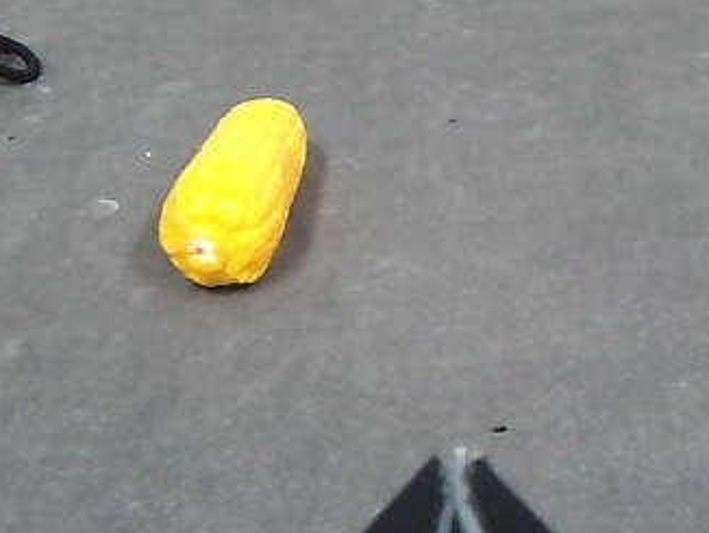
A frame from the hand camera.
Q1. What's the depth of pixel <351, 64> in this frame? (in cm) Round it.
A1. 60

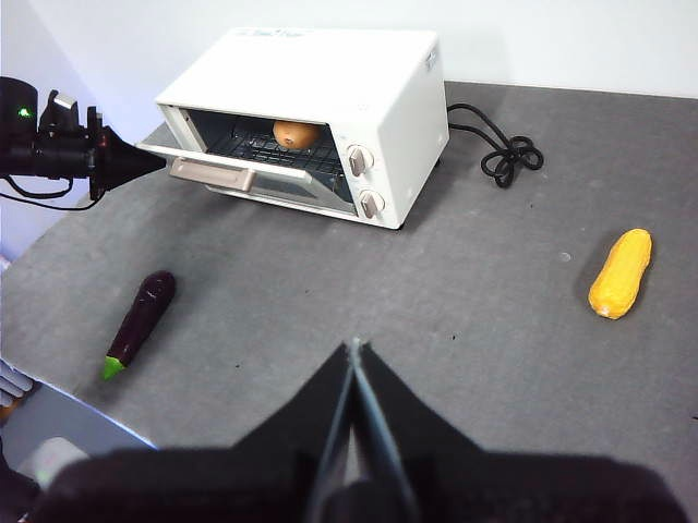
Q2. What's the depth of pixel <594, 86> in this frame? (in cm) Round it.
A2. 84

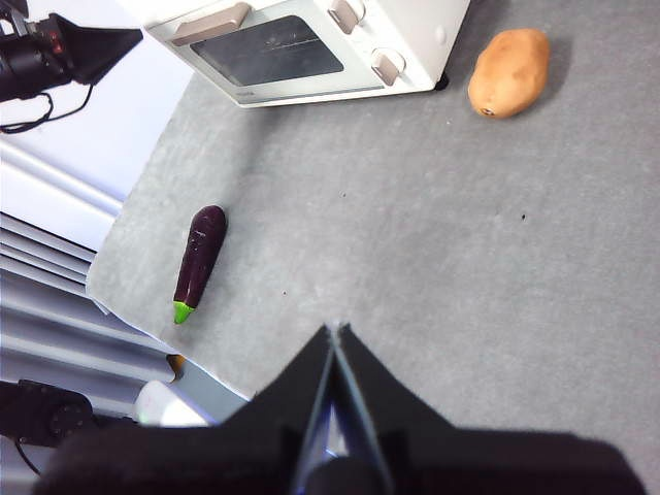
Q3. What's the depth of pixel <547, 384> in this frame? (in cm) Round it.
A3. 35

